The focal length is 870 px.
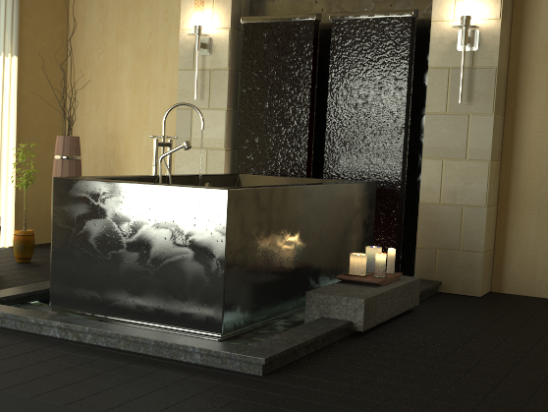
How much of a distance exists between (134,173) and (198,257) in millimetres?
3544

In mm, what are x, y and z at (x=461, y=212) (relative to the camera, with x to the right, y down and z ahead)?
(1266, 49, 6060)

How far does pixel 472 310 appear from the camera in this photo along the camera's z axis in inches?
217

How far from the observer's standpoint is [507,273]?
20.6 feet

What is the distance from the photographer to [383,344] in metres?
4.39

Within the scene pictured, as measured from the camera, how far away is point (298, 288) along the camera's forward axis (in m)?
4.95

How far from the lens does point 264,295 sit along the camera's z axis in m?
4.55

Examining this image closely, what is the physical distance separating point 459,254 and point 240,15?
2.52 m

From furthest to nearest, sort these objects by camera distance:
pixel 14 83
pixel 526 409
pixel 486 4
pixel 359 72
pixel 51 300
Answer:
pixel 14 83 → pixel 359 72 → pixel 486 4 → pixel 51 300 → pixel 526 409

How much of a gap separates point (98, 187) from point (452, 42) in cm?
283

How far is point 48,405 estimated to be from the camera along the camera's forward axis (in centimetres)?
306

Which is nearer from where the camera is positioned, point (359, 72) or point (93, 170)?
point (359, 72)

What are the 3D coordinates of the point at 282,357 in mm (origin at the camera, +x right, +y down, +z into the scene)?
(36, 665, 3825)

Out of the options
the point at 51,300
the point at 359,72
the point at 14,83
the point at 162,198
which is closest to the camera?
the point at 162,198

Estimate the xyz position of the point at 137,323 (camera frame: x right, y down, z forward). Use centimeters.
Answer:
(-69, 60, 437)

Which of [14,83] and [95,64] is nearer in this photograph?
[14,83]

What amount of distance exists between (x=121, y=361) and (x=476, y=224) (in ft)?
10.2

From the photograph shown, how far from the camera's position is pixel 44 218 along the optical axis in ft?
25.3

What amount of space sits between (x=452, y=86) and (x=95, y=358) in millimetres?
3372

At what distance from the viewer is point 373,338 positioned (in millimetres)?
4515

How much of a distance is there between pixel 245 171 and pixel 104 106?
5.58 feet

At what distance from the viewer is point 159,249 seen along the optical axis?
14.1 ft

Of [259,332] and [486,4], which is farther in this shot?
[486,4]
